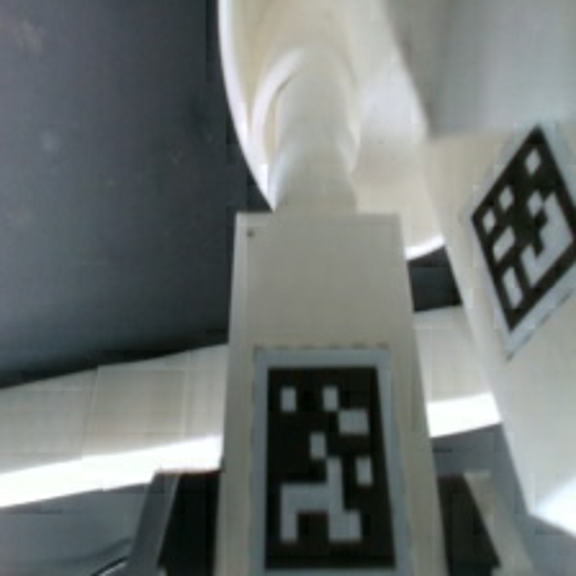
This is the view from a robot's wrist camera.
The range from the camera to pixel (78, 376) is 22 cm.
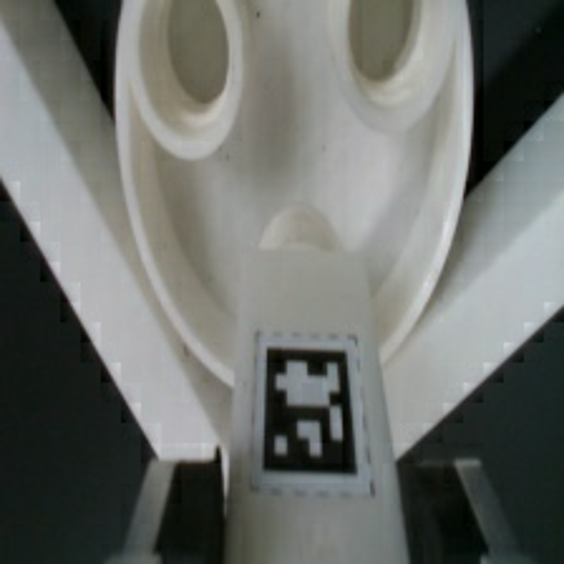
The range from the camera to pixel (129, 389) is 14 cm.
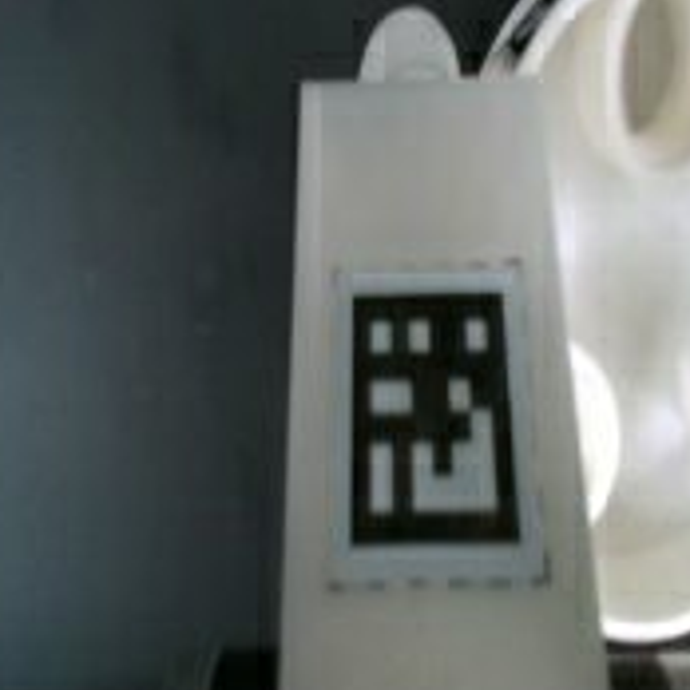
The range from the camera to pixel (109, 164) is 17 cm.
